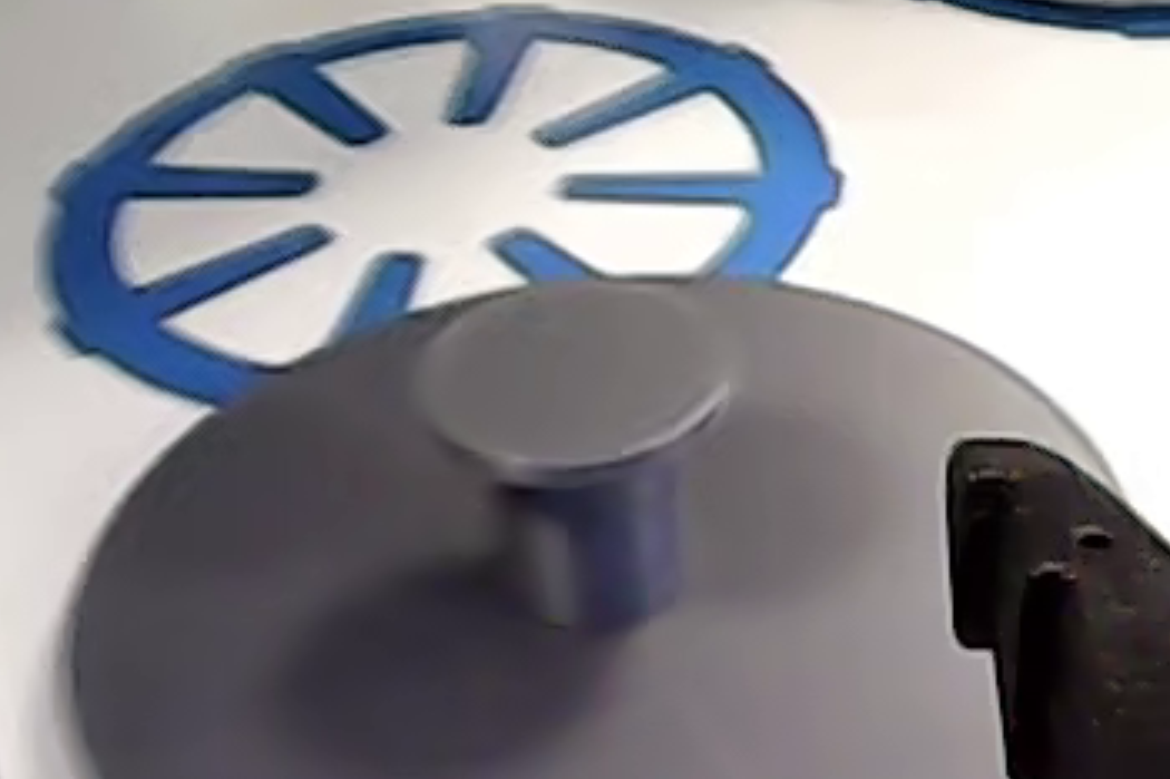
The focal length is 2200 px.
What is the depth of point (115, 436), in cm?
23.8
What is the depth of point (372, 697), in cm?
18.9
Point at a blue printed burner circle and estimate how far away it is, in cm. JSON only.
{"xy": [352, 178], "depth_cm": 28.5}
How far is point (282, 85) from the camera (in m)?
0.313
